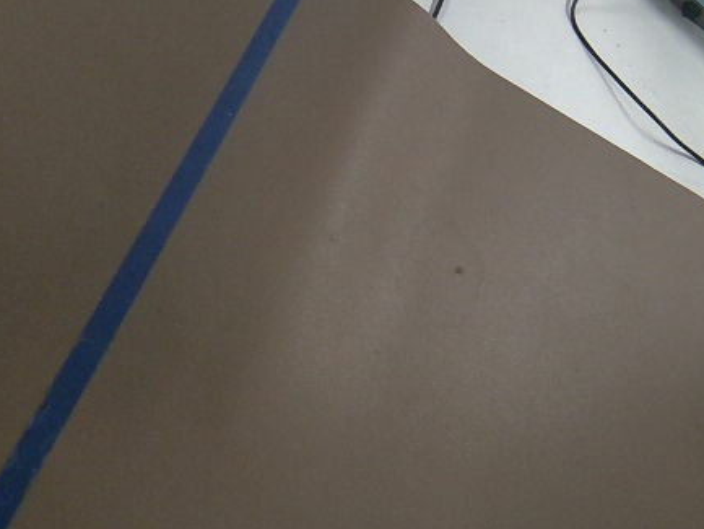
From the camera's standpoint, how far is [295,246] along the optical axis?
306 mm

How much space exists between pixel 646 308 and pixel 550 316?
0.058 m

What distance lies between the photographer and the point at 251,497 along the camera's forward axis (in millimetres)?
264

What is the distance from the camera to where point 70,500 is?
0.801 ft

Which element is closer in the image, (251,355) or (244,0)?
(251,355)

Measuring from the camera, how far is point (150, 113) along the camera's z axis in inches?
12.06

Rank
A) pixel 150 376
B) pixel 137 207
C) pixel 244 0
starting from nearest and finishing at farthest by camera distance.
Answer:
1. pixel 150 376
2. pixel 137 207
3. pixel 244 0

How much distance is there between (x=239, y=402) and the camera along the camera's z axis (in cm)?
27.5

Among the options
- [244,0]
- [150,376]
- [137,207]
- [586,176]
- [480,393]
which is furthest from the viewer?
[586,176]

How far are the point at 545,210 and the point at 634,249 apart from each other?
5.4cm

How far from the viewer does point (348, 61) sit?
0.352 m

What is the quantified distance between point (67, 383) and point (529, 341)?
188mm

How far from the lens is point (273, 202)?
12.23 inches

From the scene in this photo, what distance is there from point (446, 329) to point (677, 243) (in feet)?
0.501

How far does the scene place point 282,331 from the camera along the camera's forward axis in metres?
0.291

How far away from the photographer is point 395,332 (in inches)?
12.13

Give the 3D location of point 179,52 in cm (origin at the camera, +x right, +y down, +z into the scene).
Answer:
(-7.1, -8.7, 32.1)

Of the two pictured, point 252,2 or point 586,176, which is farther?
point 586,176

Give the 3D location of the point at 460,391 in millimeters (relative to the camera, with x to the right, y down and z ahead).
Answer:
(45, 52, 309)

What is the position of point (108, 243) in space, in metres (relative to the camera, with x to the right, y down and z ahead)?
(-0.087, -0.007, 0.280)

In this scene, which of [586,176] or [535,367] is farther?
[586,176]

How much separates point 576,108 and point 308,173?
303 mm

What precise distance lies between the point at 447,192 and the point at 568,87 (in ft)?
0.858
